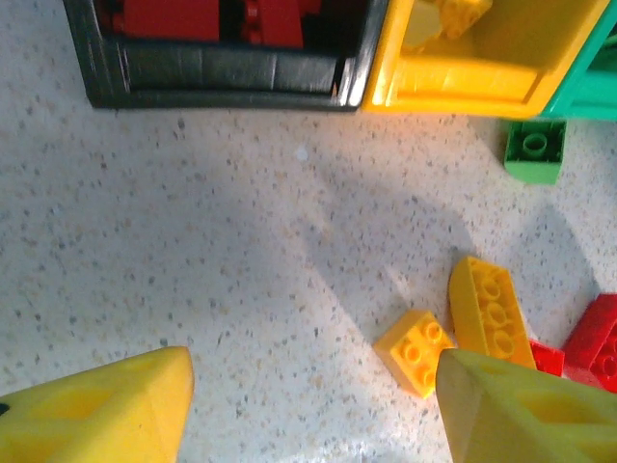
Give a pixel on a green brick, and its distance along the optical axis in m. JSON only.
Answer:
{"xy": [535, 151], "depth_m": 0.234}

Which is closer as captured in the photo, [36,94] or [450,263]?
[36,94]

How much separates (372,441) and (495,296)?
10.3 cm

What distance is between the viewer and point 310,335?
0.627 feet

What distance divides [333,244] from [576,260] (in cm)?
18.3

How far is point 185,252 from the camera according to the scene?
0.178m

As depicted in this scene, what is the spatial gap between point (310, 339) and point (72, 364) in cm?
10.6

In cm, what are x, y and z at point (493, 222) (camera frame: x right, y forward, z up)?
(11.9, 24.0, 0.6)

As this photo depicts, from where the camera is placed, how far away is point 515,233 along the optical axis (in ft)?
0.803

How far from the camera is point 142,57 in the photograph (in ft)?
0.474

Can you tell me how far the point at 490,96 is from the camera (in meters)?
0.207

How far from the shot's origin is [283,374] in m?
0.184

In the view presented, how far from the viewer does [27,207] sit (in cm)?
16.0

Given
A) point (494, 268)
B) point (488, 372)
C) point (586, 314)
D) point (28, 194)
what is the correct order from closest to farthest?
1. point (488, 372)
2. point (28, 194)
3. point (494, 268)
4. point (586, 314)

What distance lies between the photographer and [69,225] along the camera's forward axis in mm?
164

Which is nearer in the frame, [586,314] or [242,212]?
[242,212]

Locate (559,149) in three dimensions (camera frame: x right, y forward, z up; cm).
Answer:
(15.4, 22.7, 5.0)

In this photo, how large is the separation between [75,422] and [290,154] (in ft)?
0.534
